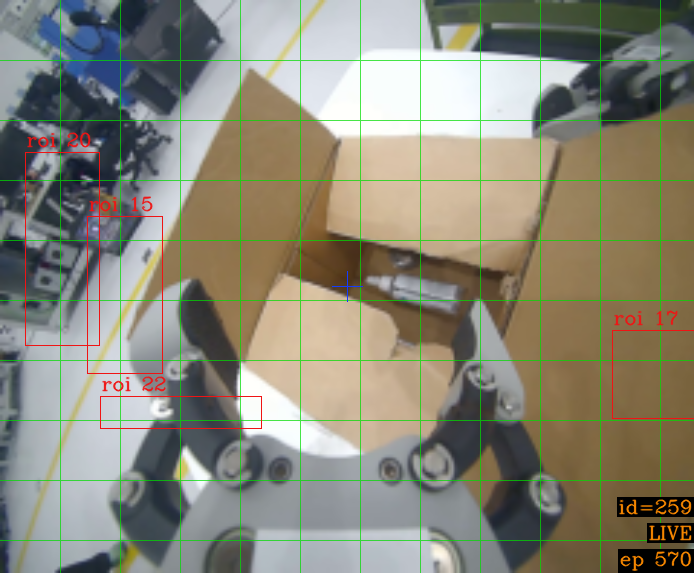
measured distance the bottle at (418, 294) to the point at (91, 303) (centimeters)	342
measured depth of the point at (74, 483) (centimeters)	187
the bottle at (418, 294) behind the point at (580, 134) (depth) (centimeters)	13
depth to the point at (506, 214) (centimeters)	22
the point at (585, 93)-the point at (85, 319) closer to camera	point at (585, 93)
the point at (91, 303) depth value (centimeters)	252
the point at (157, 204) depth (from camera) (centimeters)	237
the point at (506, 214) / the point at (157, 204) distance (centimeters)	292
